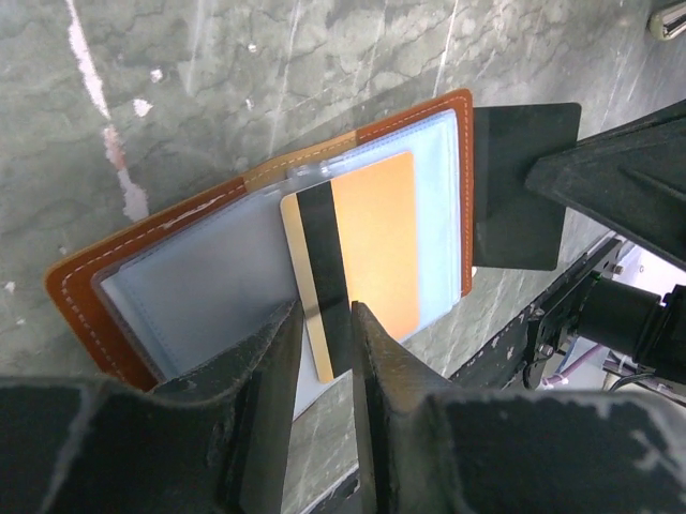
(1) Which of pixel (612, 168) and pixel (225, 364) is at the front, depth-wise?
Solution: Pixel (225, 364)
(2) What's the distance to pixel (72, 134) from the camera position, in cm? No need to be exact. Write numbers in words.
Solution: Ten centimetres
(3) How far into the scene is pixel (421, 311), counting from the camera, in cm? No need to be exact. Write numbers in words.
Solution: Nineteen centimetres
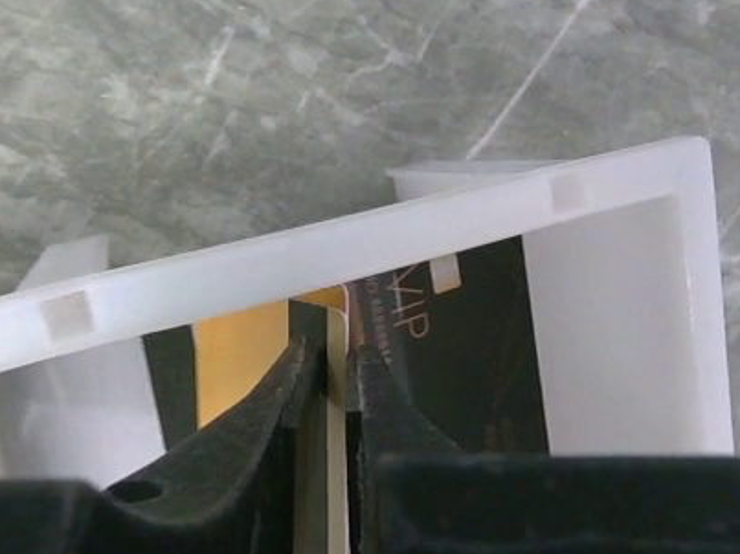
(4) Which of pixel (76, 305) and pixel (208, 103) is at the front, depth-wise?
Solution: Pixel (76, 305)
(5) What's the distance to pixel (494, 402) from the camera position, in cm? No need to be exact. Write numbers in words.
Solution: Twenty-one centimetres
(6) How far into the scene is pixel (314, 373), counting from the camera, in cm? No need to be exact. Write numbers in words.
Solution: Fourteen centimetres
